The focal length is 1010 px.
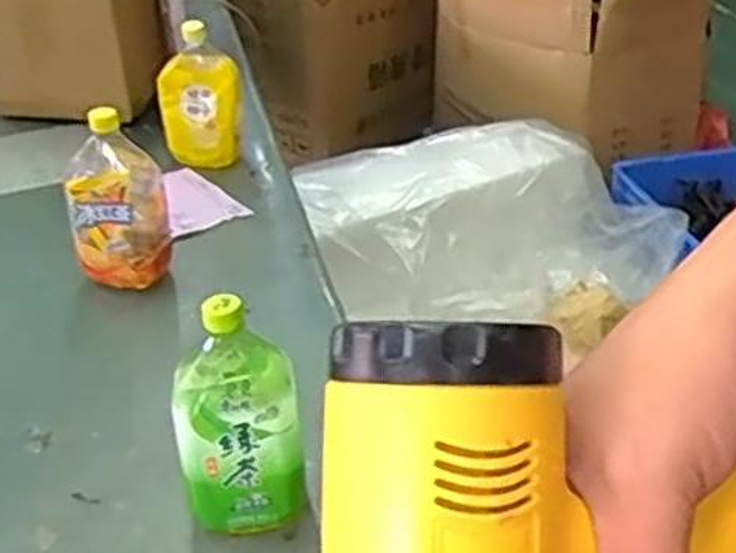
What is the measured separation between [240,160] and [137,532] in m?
0.735

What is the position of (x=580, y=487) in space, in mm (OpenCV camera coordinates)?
(65, 65, 308)

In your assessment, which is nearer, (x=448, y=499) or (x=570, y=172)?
(x=448, y=499)

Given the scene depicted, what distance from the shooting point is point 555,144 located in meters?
2.154

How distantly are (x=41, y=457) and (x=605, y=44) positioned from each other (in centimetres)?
169.3

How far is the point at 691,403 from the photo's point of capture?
0.981 feet

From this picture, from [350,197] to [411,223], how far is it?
0.147m

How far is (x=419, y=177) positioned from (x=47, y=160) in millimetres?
823

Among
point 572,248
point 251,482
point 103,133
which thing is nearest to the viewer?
point 251,482

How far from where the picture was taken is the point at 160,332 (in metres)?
1.122

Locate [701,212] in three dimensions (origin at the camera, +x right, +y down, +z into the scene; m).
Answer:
(0.754, -0.144, 2.266)

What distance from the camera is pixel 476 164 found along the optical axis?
2.073m

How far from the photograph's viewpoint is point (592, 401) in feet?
1.030

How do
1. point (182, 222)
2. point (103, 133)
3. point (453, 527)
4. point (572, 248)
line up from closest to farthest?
point (453, 527), point (103, 133), point (182, 222), point (572, 248)

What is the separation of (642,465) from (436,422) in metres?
0.065

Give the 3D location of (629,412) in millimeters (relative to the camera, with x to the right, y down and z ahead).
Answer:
(79, 41, 300)

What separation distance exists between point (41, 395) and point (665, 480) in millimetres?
857

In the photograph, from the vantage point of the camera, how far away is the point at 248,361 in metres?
0.832

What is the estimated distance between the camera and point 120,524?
0.857 m

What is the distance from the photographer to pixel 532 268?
6.896 feet

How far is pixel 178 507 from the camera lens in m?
0.871

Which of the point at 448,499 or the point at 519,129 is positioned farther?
the point at 519,129

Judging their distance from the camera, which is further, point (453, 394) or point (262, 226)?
point (262, 226)
